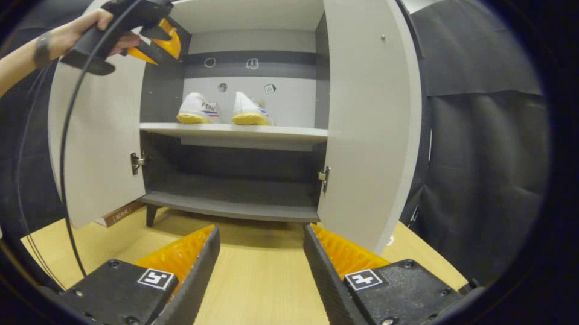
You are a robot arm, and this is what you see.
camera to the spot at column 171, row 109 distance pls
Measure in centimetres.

Roughly 53.4 centimetres from the viewpoint.

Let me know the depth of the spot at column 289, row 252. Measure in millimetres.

434 millimetres, roughly.

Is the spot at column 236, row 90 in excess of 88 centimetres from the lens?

Nope

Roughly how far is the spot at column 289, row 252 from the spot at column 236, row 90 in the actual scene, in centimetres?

It comes to 60.1 centimetres.

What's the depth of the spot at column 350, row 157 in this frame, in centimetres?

Approximately 27.6 centimetres.

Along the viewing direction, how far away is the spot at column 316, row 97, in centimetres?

That's 62.9 centimetres.

